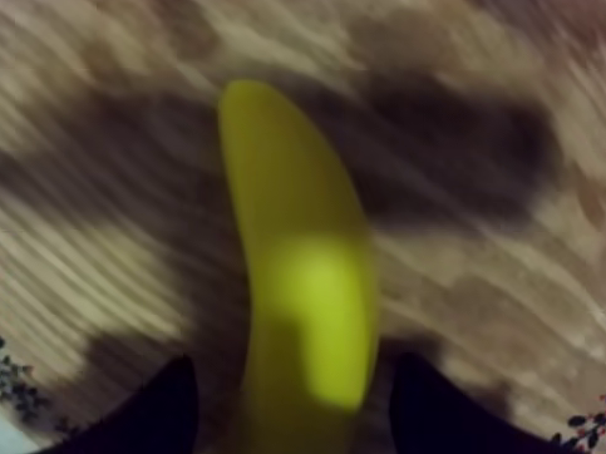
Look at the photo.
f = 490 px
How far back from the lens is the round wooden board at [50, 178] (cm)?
13.7 cm
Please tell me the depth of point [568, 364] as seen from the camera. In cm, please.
16.0 cm
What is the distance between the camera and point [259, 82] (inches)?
5.0 in
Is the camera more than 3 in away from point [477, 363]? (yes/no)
yes
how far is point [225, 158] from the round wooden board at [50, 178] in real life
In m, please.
0.057 m
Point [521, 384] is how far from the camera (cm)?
16.3 cm
